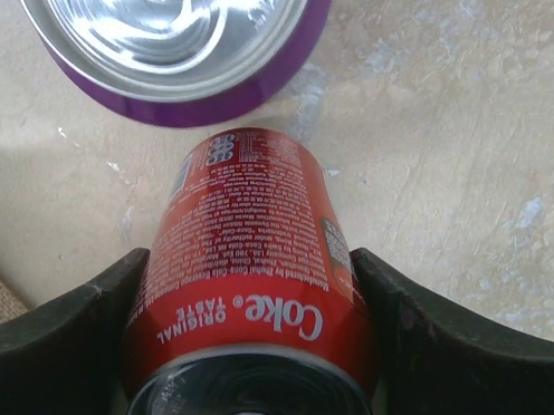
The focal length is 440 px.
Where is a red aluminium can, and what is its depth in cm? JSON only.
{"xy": [249, 351], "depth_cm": 9.1}
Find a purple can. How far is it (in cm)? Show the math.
Position in the image: (179, 32)
Edges: (39, 32), (321, 32)
Size in pixels = 321 - 39 = 282 px
True size ~ 5.3 cm
Depth = focal length * true size / size in pixels = 440 * 5.3 / 282 = 8.3 cm
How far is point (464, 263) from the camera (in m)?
0.21
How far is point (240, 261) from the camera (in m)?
0.10
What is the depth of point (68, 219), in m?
0.21
